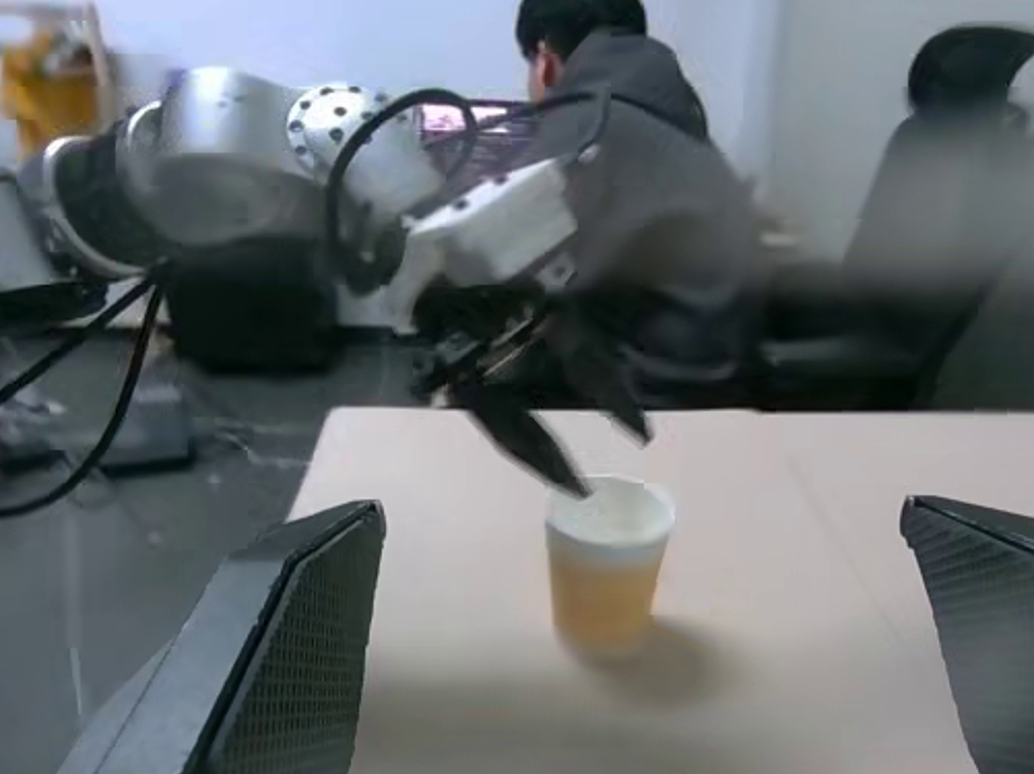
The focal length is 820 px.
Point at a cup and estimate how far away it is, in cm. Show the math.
Location: (607, 541)
Endpoints: (584, 653), (619, 476)
Size in the image = √((619 - 584)² + (653 - 476)²) = 180 px
Real size ≈ 10.2 cm
Depth = focal length × real size / size in the image = 820 × 10.2 / 180 = 46.5 cm
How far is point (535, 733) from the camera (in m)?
0.405
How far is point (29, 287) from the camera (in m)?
0.357
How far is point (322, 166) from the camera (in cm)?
32.0
